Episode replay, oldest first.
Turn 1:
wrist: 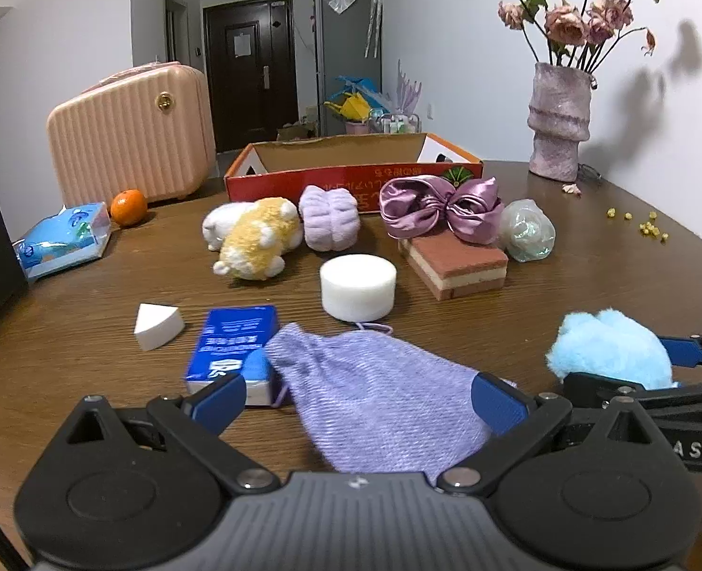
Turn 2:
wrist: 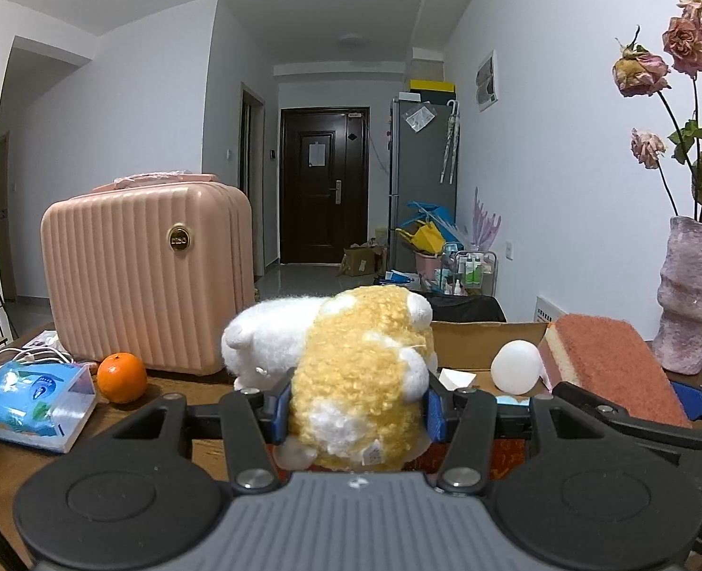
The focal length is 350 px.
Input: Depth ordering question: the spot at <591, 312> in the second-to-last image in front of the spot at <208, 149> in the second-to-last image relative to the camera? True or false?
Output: true
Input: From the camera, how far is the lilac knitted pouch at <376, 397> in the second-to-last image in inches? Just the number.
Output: 6.6
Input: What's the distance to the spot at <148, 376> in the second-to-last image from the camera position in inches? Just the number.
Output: 9.3
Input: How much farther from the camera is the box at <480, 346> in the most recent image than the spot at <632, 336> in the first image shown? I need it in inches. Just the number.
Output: 11.2
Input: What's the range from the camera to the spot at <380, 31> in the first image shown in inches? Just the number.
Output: 98.7
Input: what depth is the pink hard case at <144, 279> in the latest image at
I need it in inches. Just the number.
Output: 14.6
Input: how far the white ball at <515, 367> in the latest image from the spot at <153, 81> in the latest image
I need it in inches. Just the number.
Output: 124.1
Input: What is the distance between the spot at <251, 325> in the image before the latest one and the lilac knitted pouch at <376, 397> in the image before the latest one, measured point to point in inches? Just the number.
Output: 4.5
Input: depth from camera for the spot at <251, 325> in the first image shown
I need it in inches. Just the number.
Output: 9.5
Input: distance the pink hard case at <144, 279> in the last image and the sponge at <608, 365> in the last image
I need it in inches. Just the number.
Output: 17.6
